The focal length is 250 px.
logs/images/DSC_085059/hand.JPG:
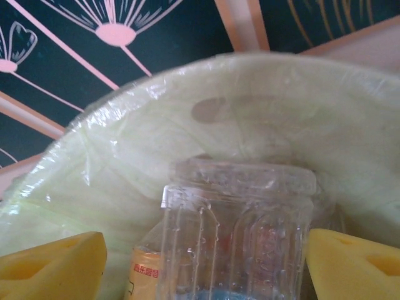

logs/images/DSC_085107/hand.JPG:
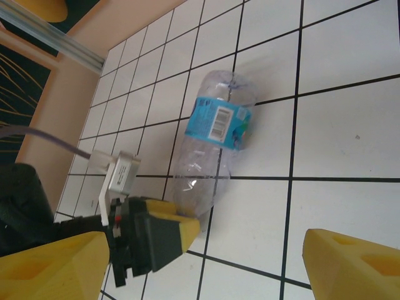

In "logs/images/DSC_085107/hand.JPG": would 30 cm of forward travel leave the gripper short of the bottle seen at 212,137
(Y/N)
N
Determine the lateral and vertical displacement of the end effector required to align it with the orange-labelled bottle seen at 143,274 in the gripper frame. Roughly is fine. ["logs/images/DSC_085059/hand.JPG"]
Left: 4 cm, down: 6 cm
